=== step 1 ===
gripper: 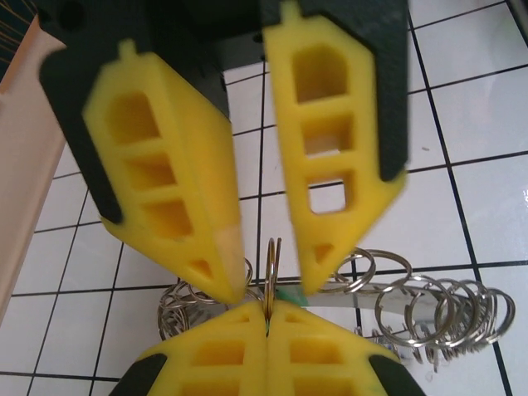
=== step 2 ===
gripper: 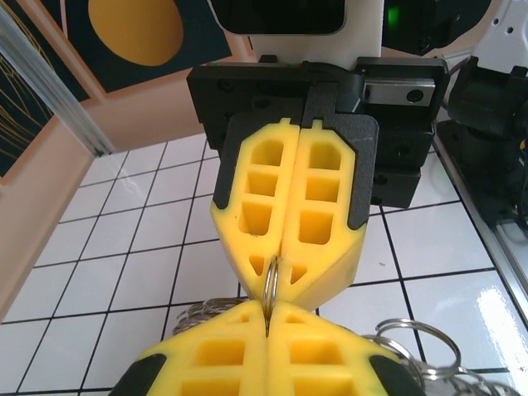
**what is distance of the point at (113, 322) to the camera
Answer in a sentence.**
From the viewpoint of this photo, the point at (113, 322) is 452 mm away.

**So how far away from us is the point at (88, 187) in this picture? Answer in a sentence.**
The camera is separated from the point at (88, 187) by 698 mm.

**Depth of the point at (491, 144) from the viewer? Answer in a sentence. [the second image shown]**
Judging by eye, the point at (491, 144) is 390 mm from the camera.

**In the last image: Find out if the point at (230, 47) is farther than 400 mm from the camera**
Yep

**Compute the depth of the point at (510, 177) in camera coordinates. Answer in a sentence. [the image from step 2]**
From the lens, the point at (510, 177) is about 406 mm away.

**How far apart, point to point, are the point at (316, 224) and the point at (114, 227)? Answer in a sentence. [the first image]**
Taking depth into account, the point at (316, 224) and the point at (114, 227) are 48 mm apart.

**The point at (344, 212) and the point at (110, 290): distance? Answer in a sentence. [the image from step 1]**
The segment joining the point at (344, 212) and the point at (110, 290) has a length of 418 mm.

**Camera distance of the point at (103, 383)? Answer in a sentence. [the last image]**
Relative to the camera, the point at (103, 383) sits at a depth of 397 mm.

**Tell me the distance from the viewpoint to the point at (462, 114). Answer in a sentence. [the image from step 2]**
Along the camera's viewing axis, the point at (462, 114) is 378 mm out.

